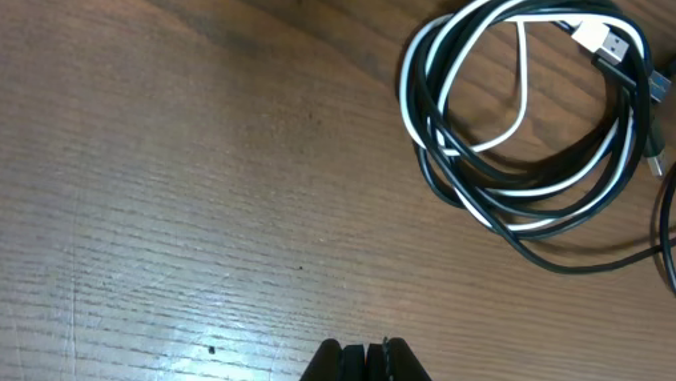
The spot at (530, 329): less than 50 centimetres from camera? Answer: Yep.
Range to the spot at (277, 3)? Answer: 18.6 centimetres.
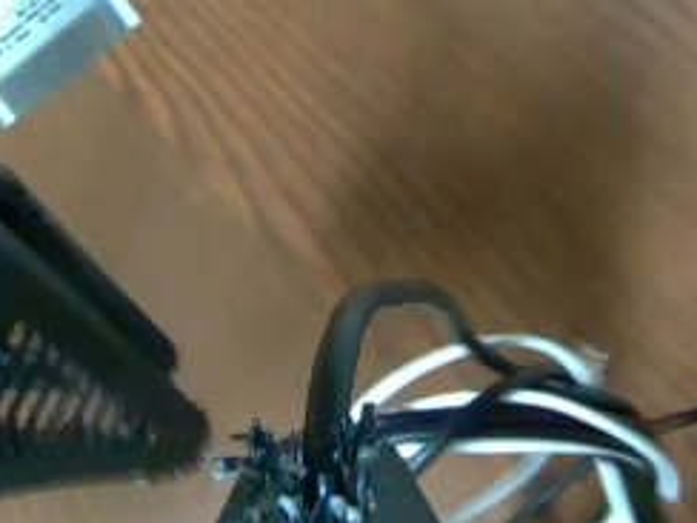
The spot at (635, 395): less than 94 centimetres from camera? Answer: Yep.
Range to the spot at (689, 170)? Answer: 41.0 centimetres.
